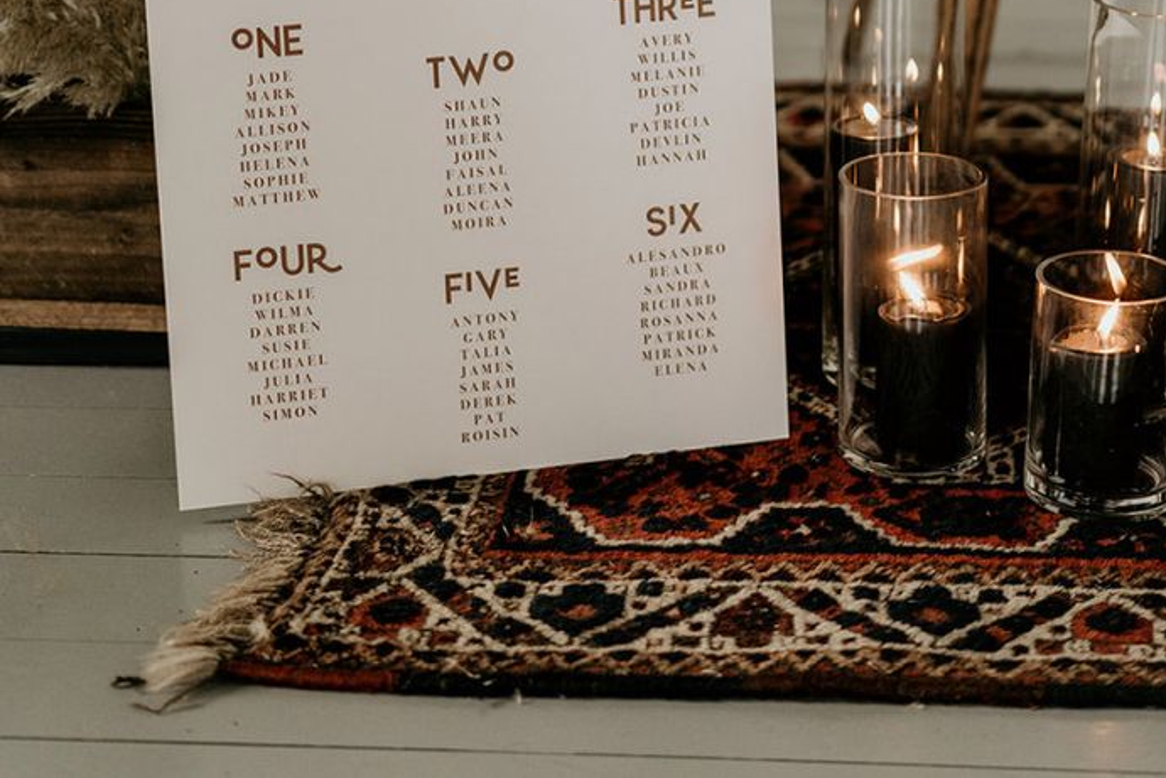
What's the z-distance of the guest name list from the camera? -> 191 centimetres
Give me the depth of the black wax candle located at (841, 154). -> 206 centimetres
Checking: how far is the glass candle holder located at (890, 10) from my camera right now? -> 204 centimetres
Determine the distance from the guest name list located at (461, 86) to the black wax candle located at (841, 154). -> 30 centimetres
